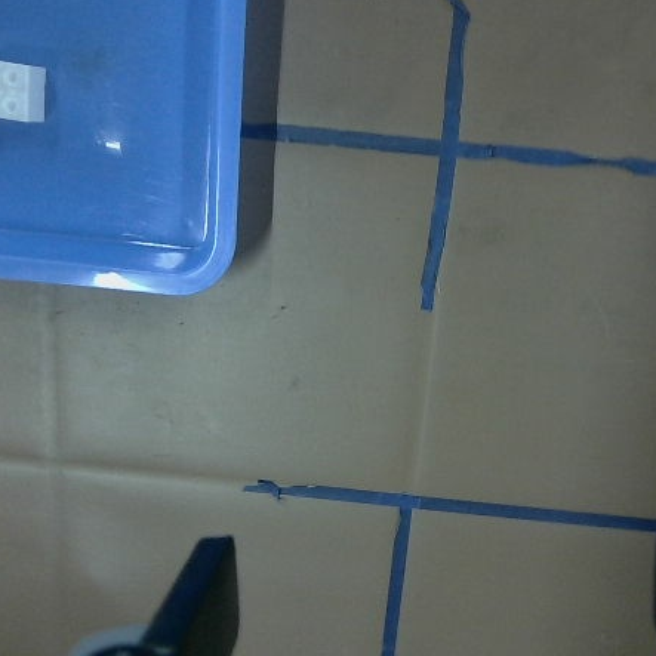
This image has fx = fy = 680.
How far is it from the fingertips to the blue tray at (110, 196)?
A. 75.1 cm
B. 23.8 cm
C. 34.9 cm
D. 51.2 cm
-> C
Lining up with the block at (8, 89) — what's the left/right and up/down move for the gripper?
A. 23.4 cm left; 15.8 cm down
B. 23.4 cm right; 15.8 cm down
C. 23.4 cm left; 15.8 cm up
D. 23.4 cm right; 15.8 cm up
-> C
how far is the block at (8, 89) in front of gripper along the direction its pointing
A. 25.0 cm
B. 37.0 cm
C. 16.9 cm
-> A
